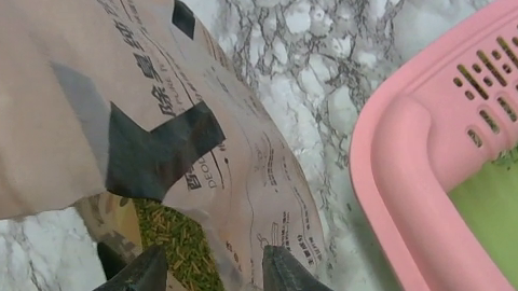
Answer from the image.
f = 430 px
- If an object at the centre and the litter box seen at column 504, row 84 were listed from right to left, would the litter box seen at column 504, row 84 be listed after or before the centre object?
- Before
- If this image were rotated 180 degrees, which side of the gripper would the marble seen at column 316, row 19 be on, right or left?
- Left
